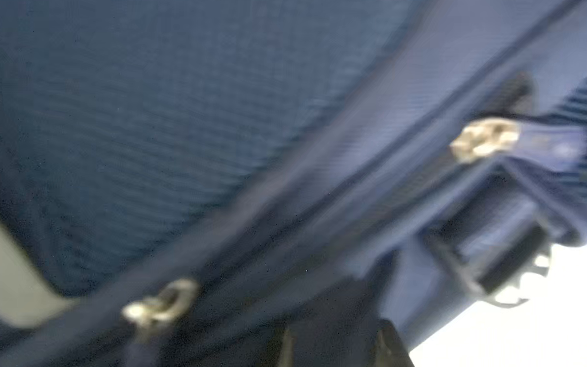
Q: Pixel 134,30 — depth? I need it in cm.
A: 6.6 centimeters
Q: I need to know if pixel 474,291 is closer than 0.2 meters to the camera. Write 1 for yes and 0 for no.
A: 1
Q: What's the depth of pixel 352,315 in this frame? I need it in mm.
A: 95 millimeters
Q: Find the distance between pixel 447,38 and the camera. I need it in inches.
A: 2.5 inches
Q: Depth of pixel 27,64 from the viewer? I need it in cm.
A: 6.7 centimeters
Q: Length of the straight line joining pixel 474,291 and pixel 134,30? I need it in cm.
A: 10.6 centimeters
